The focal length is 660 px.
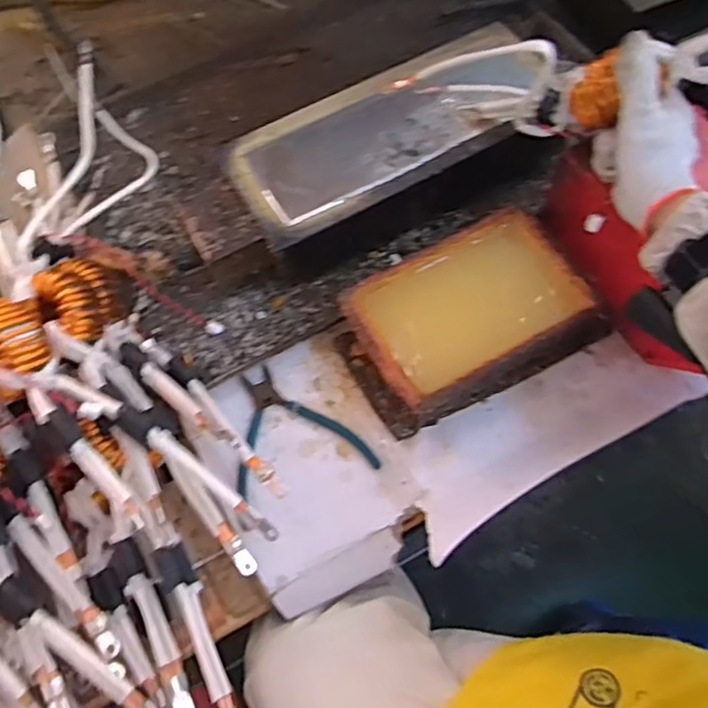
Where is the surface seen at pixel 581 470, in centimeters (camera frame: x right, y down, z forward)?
(48.6, 24.8, 140.1)

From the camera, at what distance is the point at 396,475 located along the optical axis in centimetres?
57.3

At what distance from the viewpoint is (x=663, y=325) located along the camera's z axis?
49.5 cm

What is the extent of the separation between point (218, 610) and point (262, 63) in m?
0.630

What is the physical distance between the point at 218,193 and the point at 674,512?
120.8cm

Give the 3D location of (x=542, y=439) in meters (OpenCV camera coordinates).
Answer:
(0.166, 0.075, 0.577)

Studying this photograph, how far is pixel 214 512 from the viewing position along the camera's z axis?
1.758 ft

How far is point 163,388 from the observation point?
1.767 feet

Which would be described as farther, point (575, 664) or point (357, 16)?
point (357, 16)

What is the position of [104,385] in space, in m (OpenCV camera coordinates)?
(-0.205, 0.026, 0.540)

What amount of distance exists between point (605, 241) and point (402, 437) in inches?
9.55

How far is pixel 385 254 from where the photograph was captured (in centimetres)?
67.2

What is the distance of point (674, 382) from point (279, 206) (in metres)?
0.395

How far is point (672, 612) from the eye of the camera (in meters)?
1.331

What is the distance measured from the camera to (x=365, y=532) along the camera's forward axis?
55.4cm

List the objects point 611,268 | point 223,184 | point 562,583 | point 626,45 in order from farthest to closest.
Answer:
point 562,583
point 223,184
point 611,268
point 626,45

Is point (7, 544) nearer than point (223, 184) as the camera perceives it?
Yes

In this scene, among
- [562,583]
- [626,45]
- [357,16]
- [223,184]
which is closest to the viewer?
[626,45]

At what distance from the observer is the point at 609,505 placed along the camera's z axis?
1387 mm

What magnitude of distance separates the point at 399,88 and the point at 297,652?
0.485m

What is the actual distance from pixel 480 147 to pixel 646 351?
0.803 feet

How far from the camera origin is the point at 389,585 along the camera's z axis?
2.164 ft

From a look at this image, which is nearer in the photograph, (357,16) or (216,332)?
(216,332)
